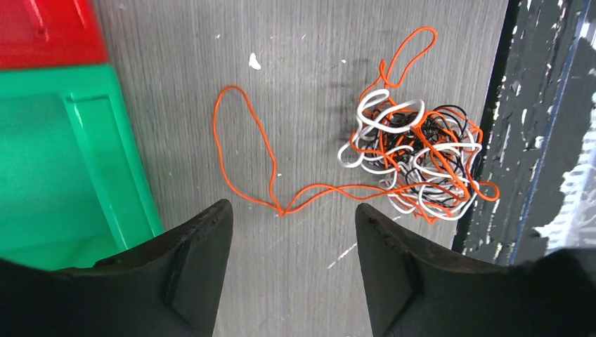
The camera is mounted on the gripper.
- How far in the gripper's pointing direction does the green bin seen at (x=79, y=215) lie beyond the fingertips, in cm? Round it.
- 3 centimetres
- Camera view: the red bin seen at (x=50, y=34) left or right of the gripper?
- left
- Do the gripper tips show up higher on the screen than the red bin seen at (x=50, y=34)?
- no
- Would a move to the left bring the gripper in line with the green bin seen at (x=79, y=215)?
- yes
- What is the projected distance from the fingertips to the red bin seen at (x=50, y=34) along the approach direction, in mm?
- 52 millimetres
